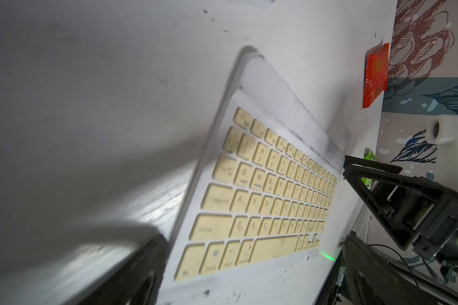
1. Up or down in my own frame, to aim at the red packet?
up
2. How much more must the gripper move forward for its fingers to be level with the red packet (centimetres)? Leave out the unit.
26.3
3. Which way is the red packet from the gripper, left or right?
right
